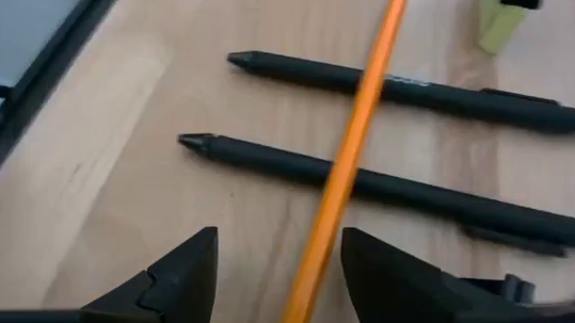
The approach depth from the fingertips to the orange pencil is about 0.5 inches.
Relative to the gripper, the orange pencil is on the right.
